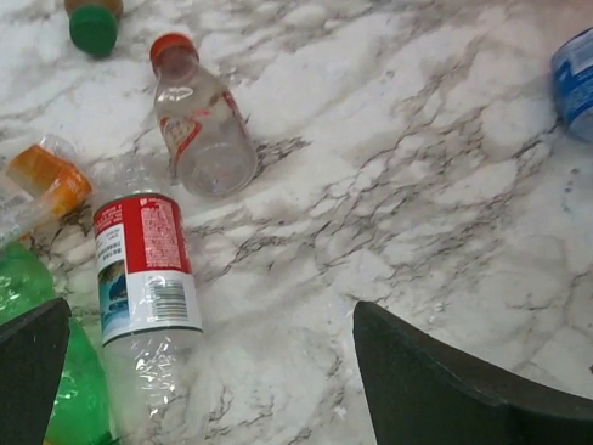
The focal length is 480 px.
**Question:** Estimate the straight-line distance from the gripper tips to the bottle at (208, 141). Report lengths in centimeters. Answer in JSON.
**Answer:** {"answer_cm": 19.9}

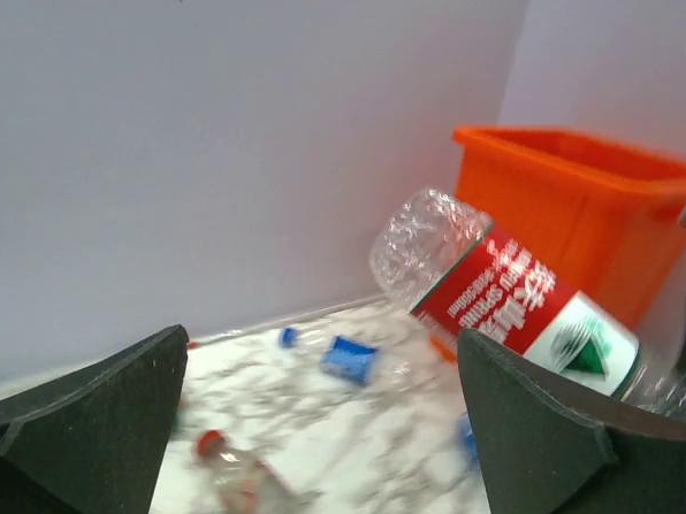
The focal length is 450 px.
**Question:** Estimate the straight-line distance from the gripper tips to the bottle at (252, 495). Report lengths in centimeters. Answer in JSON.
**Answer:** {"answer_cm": 38.3}

